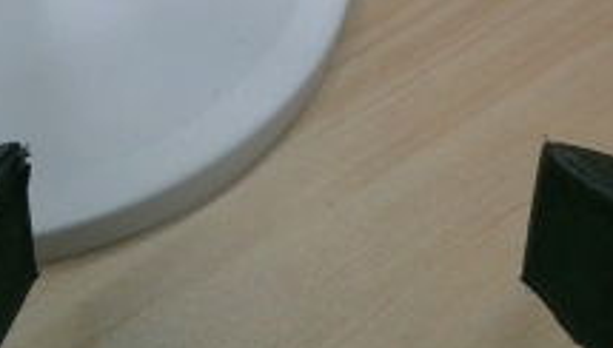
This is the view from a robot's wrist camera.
the surface at [41, 238] depth estimate	12.3 cm
lens-to-surface at [295, 7] distance	16.5 cm
shallower of the surface at [517, 121] and the surface at [109, 338]	The surface at [109, 338]
the surface at [466, 29] camera distance	18.6 cm
lens-to-surface at [506, 261] distance	15.1 cm
straight-line distance the surface at [517, 121] to the surface at [466, 29]	3.3 cm
depth reading for the surface at [98, 38]	15.0 cm
